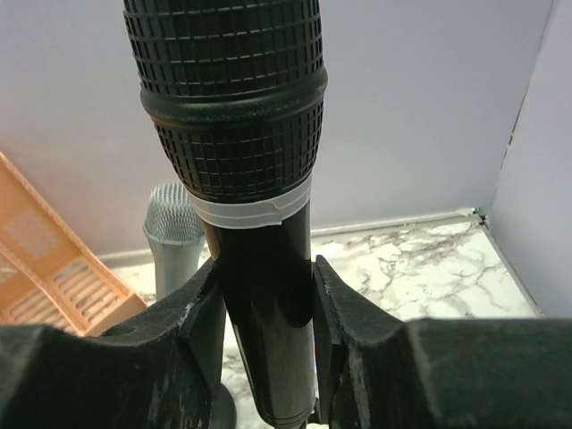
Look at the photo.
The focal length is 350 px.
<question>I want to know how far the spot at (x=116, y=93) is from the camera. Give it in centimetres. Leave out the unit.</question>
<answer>47.1</answer>
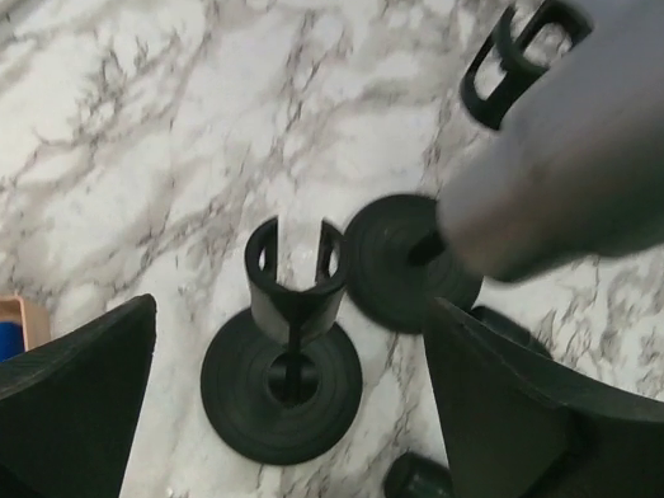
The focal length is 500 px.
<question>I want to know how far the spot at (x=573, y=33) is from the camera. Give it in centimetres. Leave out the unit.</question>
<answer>20.2</answer>
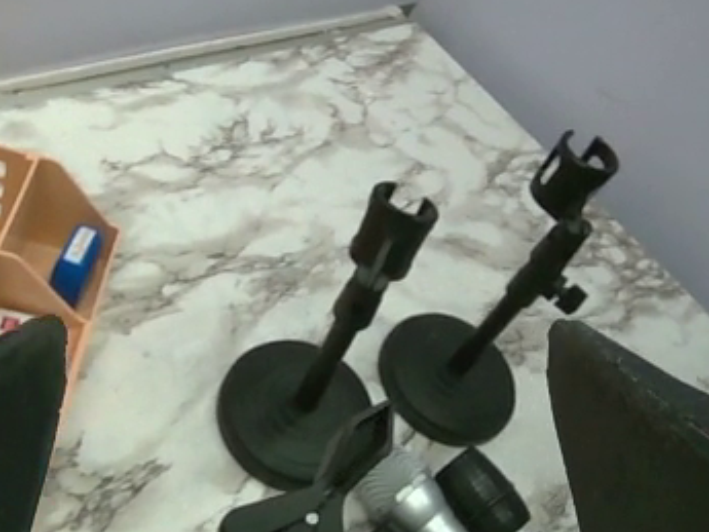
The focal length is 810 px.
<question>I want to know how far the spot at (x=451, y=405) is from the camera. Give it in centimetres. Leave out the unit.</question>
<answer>60.9</answer>
